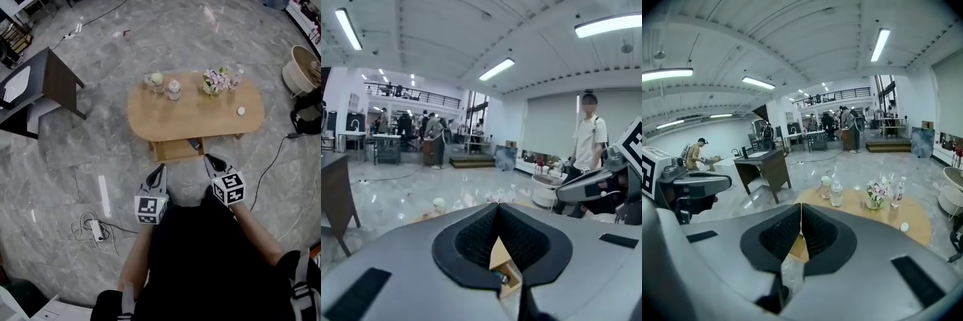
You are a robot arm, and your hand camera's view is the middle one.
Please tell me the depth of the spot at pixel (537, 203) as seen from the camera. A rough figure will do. About 179 centimeters
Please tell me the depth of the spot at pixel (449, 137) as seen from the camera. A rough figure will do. About 305 centimeters
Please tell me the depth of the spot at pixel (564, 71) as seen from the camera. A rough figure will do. About 185 centimeters
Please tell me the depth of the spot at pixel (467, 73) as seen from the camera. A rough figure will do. About 279 centimeters
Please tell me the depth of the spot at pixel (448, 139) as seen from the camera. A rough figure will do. About 305 centimeters
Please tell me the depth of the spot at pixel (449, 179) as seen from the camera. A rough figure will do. About 256 centimeters
